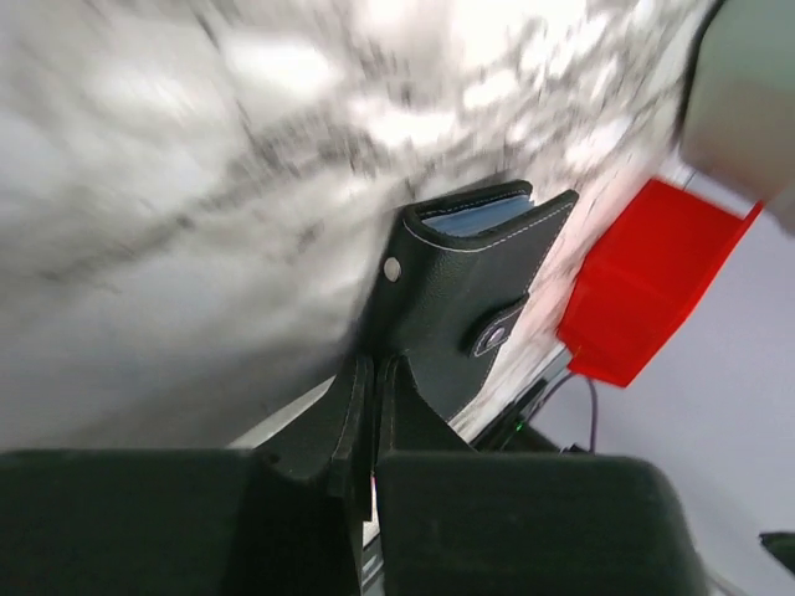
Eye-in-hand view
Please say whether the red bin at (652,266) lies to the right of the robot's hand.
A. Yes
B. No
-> A
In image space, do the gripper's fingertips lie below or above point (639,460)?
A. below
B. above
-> B
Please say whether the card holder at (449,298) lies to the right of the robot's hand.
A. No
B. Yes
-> B
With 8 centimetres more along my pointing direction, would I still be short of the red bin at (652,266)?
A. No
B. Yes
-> B
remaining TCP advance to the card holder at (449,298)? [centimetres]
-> 0.6 centimetres
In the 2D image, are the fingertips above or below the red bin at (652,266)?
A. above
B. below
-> B
